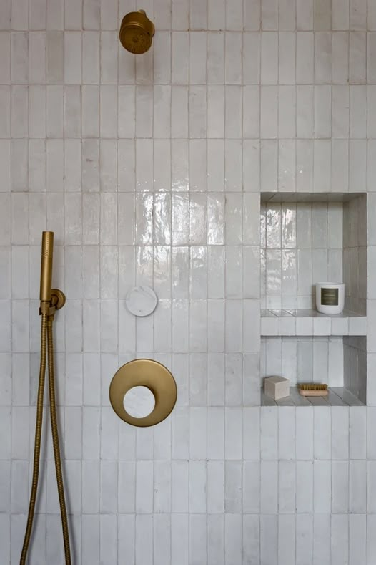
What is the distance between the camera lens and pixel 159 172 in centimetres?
114

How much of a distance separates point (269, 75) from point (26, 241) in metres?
0.89

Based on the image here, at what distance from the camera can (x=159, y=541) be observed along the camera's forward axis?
1.14 m

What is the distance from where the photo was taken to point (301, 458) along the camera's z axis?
3.77ft

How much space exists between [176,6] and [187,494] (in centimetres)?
147

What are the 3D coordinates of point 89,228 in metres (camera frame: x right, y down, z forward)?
(-0.30, -0.16, 1.14)

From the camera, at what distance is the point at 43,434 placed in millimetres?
1147

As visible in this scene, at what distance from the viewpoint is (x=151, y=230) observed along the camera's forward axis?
1144 millimetres

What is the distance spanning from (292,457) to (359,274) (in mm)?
608

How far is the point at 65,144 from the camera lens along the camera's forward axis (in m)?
1.14

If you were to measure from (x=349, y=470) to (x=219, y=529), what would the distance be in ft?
1.42

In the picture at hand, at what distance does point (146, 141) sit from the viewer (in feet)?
3.73

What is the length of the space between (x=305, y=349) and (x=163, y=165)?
2.65ft

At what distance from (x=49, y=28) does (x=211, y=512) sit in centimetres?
154

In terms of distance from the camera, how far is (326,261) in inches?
53.9

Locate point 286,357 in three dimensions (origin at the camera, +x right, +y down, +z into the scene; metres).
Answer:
(0.36, 0.27, 1.36)

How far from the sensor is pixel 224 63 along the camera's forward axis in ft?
3.73

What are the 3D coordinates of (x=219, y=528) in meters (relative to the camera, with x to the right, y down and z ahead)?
(0.10, 0.74, 1.14)
